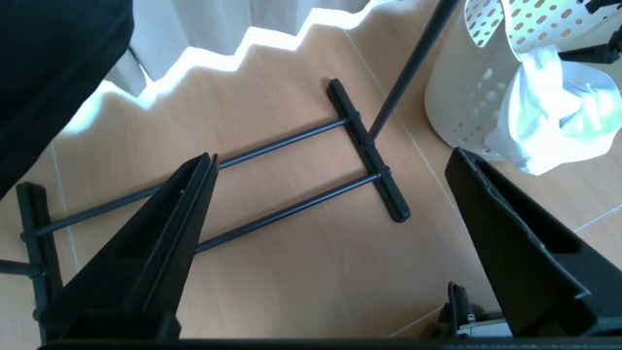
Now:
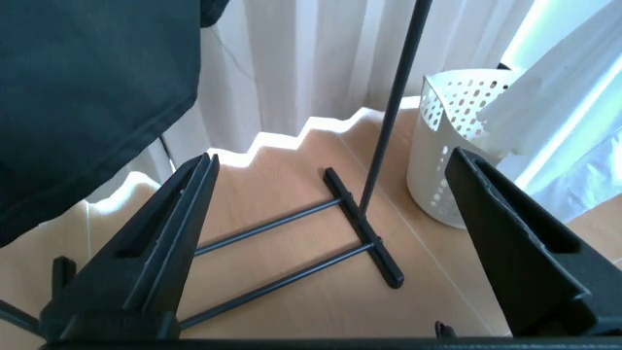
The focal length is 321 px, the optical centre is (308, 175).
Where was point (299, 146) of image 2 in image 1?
[299, 47]
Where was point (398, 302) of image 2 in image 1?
[402, 237]
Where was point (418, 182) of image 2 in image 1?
[440, 104]
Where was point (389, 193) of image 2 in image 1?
[400, 111]
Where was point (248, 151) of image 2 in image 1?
[236, 52]
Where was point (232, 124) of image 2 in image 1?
[214, 18]
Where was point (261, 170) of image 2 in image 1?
[253, 78]
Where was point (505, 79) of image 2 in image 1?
out of view
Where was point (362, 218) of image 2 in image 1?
[371, 144]
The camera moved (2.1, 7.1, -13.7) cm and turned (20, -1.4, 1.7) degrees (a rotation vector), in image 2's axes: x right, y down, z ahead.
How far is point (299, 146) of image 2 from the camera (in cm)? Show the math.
Match in image 1: (299, 47)
Lens distortion: small
Without the rotation = (299, 47) rotated by (-20, 1.4, -1.7) degrees = (305, 165)
Disparity in y = 165 - 146 = 19 px
Pixels from centre = 165 - 175 = -10 px
Depth = (focal length × move down - pixels from centre × move ahead) / disparity = (321 × 7.1 - (-10) × (-13.7)) / 19 = (2279.1 - 137) / 19 = 2142.1 / 19 = 112.7 cm
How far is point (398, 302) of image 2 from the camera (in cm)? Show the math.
Match in image 1: (402, 237)
Lens distortion: small
Without the rotation = (402, 237) rotated by (-20, 1.4, -1.7) degrees = (429, 365)
Disparity in y = 365 - 302 = 63 px
Pixels from centre = 365 - 175 = 190 px
Depth = (focal length × move down - pixels from centre × move ahead) / disparity = (321 × 7.1 - 190 × (-13.7)) / 63 = (2279.1 - (-2603)) / 63 = 4882.1 / 63 = 77.5 cm
